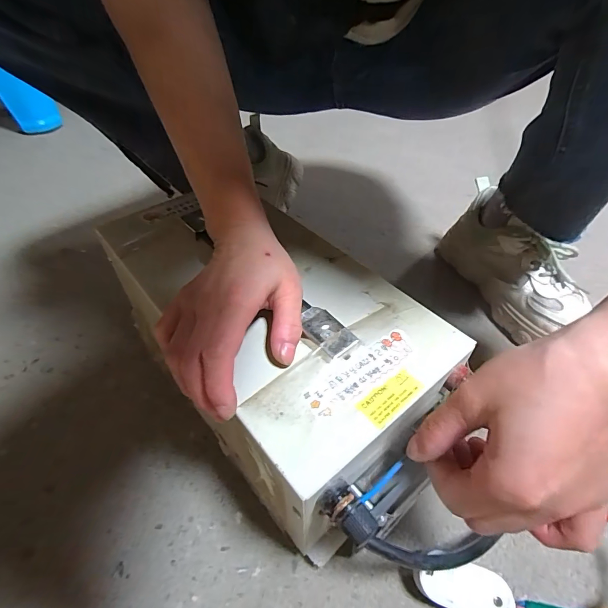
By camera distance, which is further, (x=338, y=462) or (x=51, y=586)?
(x=51, y=586)

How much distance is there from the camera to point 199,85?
0.793 feet

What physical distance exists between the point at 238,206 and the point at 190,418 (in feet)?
0.688

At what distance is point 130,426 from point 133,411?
0.016 meters

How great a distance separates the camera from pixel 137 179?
0.686 meters

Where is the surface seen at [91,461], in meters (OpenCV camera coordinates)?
(-0.189, 0.140, 0.325)

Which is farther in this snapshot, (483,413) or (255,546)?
(255,546)

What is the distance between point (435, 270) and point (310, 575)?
394 mm

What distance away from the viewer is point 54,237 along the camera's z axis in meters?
0.581

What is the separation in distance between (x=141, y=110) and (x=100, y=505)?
39.2 cm

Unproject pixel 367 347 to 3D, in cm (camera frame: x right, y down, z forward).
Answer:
(4.1, 2.8, 23.4)

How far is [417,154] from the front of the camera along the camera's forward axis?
2.900 feet

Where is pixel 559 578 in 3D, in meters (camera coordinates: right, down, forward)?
(0.182, 0.196, 0.261)

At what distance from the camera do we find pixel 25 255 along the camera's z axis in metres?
0.542

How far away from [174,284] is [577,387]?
0.823 feet

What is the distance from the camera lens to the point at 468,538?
275 millimetres

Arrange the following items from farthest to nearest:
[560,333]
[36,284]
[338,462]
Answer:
[36,284]
[338,462]
[560,333]

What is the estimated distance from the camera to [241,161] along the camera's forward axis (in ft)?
0.869

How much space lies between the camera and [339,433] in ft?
0.646

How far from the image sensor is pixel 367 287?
27.3cm

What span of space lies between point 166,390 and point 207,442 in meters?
0.072

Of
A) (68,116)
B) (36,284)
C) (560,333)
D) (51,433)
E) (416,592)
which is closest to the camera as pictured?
(560,333)

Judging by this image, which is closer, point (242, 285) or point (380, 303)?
point (242, 285)
